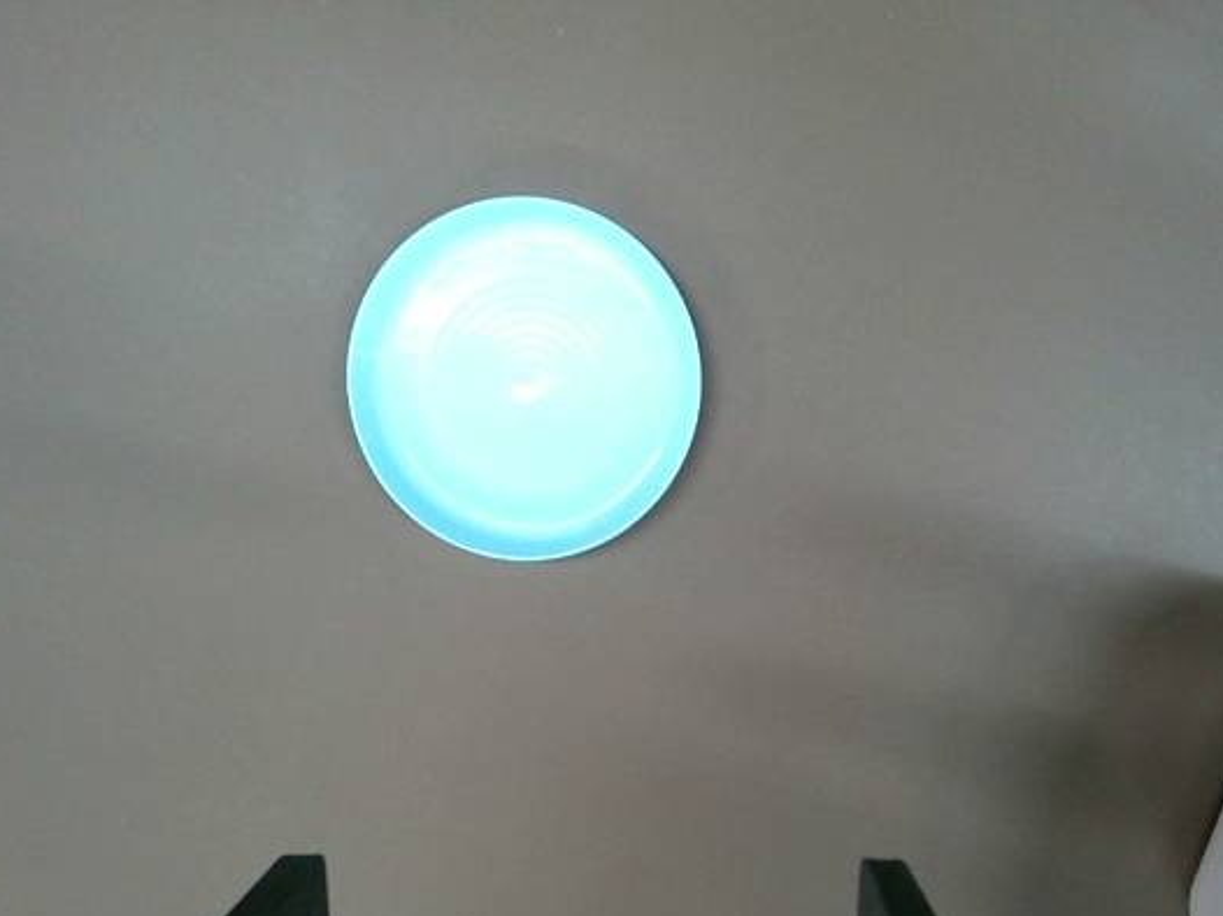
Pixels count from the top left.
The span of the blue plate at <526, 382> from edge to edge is 184 millimetres.
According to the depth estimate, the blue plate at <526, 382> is 478 millimetres from the camera.
